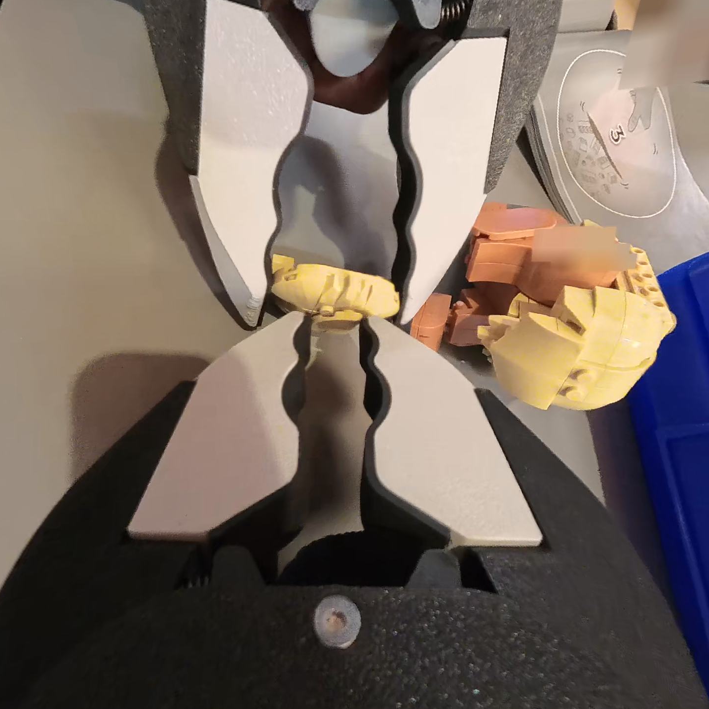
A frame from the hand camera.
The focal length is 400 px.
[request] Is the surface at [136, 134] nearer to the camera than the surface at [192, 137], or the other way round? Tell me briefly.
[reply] Should be the surface at [192, 137].
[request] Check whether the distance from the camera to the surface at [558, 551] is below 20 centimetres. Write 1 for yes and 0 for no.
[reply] 1
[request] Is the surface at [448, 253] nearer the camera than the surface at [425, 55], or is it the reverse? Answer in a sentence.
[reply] The surface at [425, 55] is the nearer one.
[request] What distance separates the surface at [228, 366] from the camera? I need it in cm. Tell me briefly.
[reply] Looks like 9.9 centimetres.
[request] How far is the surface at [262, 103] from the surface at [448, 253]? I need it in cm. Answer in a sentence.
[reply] My estimate is 7.3 centimetres.
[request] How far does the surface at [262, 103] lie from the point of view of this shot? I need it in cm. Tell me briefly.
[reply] 10.2 centimetres, roughly.
